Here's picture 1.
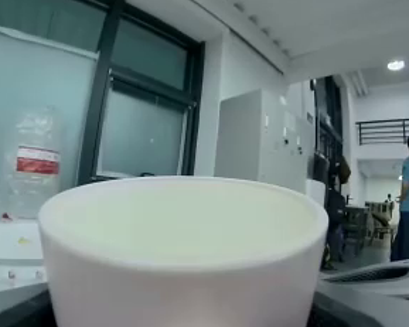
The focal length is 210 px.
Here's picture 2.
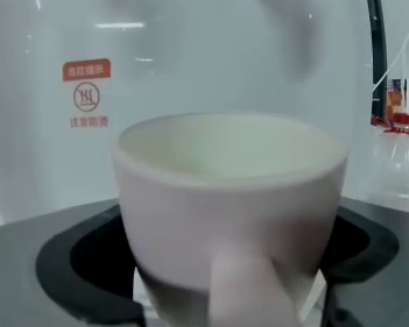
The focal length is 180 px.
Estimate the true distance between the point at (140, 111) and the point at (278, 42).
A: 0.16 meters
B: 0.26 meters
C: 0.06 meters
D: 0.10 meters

D

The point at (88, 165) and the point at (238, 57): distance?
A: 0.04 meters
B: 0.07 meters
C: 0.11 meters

C

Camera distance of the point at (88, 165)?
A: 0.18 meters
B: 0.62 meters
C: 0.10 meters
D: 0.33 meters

C

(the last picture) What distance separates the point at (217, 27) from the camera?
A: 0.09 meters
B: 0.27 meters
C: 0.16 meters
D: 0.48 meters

A

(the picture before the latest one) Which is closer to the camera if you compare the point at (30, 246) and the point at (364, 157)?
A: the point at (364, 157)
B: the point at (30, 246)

B

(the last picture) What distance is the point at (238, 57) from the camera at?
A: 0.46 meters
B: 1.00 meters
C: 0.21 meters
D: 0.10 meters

D

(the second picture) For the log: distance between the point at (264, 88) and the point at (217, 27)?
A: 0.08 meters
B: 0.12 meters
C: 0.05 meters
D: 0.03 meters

C

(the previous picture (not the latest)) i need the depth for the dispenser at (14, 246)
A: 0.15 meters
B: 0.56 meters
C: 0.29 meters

B

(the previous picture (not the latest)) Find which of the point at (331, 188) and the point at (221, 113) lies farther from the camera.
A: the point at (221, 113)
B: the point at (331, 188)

B

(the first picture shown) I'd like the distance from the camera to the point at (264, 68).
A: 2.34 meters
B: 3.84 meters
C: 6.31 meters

A

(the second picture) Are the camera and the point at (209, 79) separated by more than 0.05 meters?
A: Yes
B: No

A

